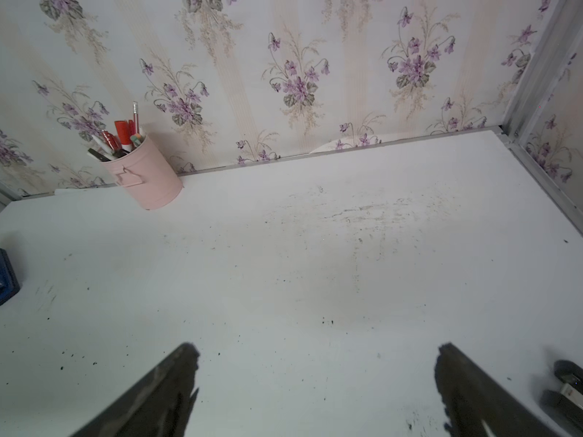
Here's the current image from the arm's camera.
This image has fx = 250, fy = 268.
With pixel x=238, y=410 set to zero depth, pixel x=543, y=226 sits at 43 mm.
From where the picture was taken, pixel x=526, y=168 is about 411 mm away.
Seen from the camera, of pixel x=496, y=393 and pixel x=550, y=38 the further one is pixel x=550, y=38.
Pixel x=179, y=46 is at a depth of 432 mm.
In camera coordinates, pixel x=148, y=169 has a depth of 469 mm.
